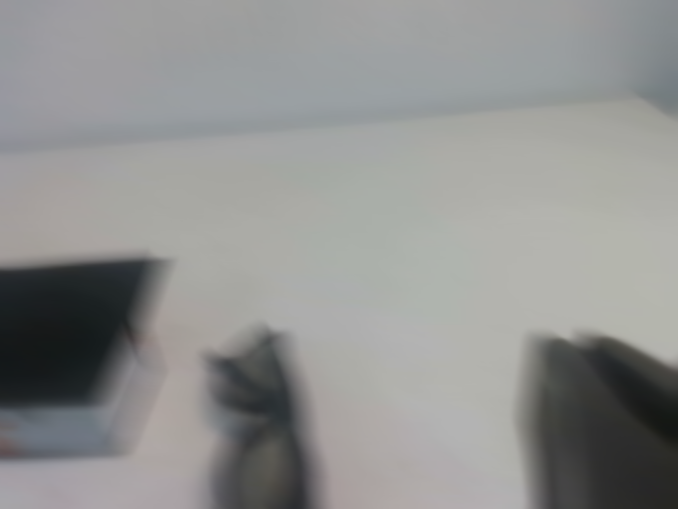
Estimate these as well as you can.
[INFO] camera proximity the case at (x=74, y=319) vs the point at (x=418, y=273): the case at (x=74, y=319)
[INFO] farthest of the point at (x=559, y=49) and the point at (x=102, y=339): the point at (x=559, y=49)
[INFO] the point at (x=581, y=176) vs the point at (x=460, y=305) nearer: the point at (x=460, y=305)
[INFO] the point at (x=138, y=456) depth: 0.344 meters
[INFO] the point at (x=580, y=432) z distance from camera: 0.084 meters
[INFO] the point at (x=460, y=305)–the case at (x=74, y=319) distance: 0.243 meters
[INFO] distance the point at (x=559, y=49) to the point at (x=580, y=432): 0.729 meters
